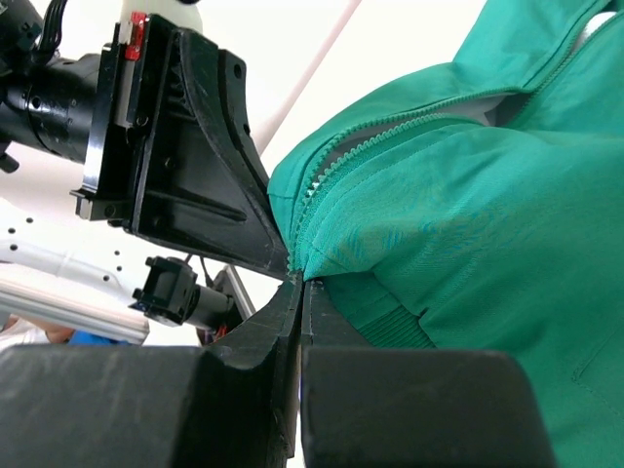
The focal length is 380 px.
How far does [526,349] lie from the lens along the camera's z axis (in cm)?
15.8

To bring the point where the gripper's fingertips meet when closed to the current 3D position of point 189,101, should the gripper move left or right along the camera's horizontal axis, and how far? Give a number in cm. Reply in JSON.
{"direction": "left", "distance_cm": 5.1}

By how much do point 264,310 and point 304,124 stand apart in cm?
65.6

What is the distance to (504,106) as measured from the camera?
0.831 feet

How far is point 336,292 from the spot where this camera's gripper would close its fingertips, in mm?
16

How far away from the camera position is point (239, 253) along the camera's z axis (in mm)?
185

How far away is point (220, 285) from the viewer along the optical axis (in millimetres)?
647

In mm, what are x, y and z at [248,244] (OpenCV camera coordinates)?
(-32, 7, 183)

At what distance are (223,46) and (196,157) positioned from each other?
2.174ft

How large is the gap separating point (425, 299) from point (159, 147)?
13.8 centimetres

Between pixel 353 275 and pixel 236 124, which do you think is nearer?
pixel 353 275

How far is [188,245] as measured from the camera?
185 millimetres

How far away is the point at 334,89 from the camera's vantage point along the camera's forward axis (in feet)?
2.238

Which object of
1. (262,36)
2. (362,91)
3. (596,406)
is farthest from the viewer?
(262,36)

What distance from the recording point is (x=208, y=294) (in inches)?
22.92

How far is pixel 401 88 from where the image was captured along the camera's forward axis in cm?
21.0

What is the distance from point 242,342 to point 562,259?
0.140 m

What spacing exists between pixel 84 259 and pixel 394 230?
1.487 ft

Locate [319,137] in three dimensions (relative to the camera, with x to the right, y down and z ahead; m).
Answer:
(0.002, -0.042, 0.176)

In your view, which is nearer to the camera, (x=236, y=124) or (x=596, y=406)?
(x=596, y=406)

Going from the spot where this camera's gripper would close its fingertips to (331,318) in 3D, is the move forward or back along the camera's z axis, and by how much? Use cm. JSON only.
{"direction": "back", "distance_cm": 5.4}

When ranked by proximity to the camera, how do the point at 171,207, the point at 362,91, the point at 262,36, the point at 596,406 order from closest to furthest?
the point at 596,406
the point at 171,207
the point at 362,91
the point at 262,36

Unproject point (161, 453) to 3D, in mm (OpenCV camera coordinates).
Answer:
(-11, 17, 28)

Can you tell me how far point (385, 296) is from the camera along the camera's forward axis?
15.7 centimetres

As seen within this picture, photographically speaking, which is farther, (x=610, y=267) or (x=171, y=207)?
(x=171, y=207)

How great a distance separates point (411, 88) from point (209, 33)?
25.60 inches

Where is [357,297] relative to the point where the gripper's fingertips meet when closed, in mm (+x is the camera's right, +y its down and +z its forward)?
(23, 8, 5)
